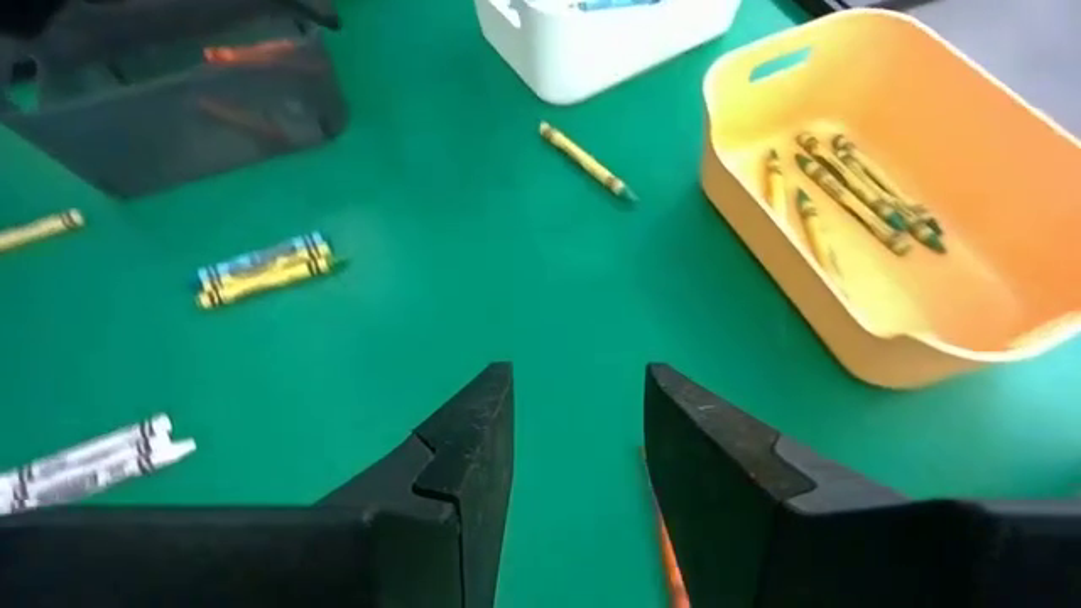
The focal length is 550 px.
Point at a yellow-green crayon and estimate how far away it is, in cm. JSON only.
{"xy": [890, 237], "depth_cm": 32.9}
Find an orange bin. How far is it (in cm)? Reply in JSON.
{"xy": [924, 314], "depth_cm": 30.7}
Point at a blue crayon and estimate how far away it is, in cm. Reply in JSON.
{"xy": [245, 264], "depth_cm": 34.2}
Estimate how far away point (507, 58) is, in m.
0.43
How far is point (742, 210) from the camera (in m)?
0.31
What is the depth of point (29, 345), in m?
0.33
